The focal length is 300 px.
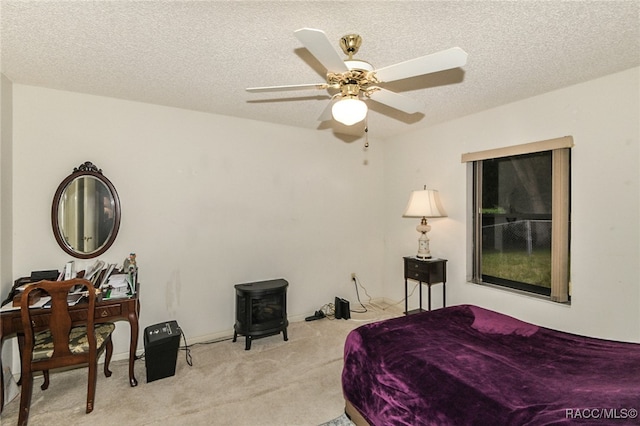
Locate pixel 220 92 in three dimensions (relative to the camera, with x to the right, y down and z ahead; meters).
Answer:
(-0.92, -1.12, 2.76)

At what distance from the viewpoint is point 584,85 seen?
252cm

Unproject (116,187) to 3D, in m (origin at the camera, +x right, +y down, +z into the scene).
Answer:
(-2.03, -0.25, 2.97)

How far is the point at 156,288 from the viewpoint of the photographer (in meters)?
3.14

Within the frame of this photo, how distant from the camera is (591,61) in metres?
2.15

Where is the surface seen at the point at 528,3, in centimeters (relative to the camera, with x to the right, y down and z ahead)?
(107, -108, 154)

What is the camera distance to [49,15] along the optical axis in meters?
1.63

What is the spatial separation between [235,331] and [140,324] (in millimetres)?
958

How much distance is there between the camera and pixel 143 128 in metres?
3.07

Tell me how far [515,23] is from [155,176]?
3.26 meters

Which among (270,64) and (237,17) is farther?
(270,64)

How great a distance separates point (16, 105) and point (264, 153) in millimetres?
2256

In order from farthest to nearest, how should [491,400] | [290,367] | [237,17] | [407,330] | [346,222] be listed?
1. [346,222]
2. [290,367]
3. [407,330]
4. [237,17]
5. [491,400]

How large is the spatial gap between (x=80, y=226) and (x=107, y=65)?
1.53m

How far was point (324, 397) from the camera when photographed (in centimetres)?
237

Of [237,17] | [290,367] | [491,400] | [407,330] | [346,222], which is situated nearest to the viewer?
[491,400]

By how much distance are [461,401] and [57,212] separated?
345 cm

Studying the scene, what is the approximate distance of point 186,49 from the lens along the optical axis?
199cm

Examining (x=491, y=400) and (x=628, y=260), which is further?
(x=628, y=260)

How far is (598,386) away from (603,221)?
1673 mm

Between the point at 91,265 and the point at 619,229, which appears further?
the point at 91,265

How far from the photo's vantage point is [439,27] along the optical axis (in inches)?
68.5

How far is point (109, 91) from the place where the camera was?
108 inches
